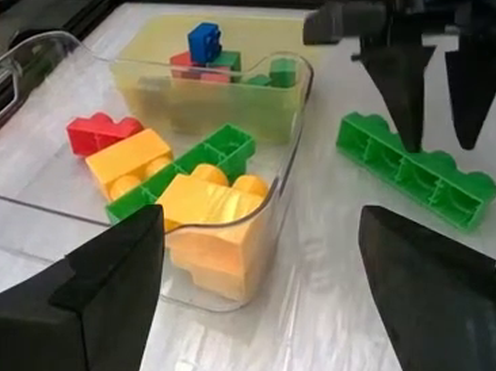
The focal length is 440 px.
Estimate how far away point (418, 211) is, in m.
0.339
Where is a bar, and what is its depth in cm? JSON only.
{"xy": [420, 171], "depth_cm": 33.5}
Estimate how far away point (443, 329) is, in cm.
7.2
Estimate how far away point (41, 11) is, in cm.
305.8
